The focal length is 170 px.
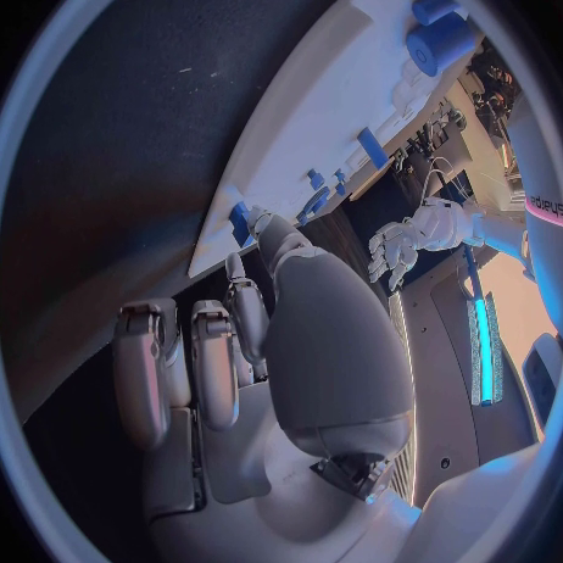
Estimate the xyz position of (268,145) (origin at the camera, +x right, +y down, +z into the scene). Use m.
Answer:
(-0.007, -0.060, 0.079)

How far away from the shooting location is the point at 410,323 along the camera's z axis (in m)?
1.953

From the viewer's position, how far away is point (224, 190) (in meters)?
0.097

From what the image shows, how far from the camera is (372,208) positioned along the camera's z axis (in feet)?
8.059

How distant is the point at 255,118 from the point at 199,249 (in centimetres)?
10.1

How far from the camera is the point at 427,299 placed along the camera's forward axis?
1.956m

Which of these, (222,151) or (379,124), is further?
(379,124)

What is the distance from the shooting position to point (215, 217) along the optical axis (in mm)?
113

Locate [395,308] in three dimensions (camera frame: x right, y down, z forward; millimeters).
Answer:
(2039, 386, 2525)

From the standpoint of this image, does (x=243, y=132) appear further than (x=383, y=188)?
No

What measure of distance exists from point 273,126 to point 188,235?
0.088 metres

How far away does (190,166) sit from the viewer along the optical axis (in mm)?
67

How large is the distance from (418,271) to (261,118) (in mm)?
3575

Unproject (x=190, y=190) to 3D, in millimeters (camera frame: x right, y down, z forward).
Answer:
(-52, -42, 81)

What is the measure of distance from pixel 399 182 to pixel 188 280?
2.815m

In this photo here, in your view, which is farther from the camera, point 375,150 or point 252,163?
point 375,150

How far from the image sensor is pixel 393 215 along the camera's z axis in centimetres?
225.7

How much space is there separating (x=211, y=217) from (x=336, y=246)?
1.553 m

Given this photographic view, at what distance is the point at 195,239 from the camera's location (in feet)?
0.416

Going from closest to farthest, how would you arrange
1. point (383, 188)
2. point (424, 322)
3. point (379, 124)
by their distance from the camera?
1. point (379, 124)
2. point (424, 322)
3. point (383, 188)

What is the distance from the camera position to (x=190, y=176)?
72 mm

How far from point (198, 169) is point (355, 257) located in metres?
2.156

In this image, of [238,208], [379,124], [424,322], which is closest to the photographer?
[238,208]
